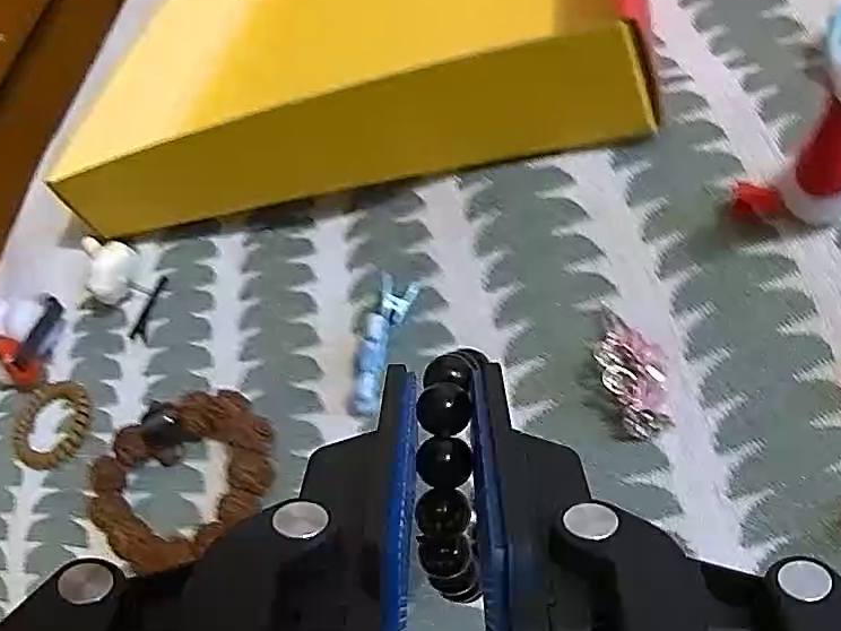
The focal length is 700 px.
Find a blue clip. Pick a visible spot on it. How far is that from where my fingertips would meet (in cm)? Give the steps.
Where the fingertips would meet: pixel (447, 406), depth ≈ 12.9 cm
Blue clip: pixel (392, 304), depth ≈ 28.0 cm
Forward = object depth − fingertip depth = 28.0 − 12.9 = 15.1 cm
Right of the fingertips ≈ -2.1 cm
Down from the fingertips ≈ 0.0 cm
Straight-line distance = √(forward² + right² + down²) = √(15.1² + (-2.1)² + 0.0²) = 15.2 cm
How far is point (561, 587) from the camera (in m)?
0.072
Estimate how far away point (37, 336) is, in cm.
35.2
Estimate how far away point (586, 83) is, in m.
0.252
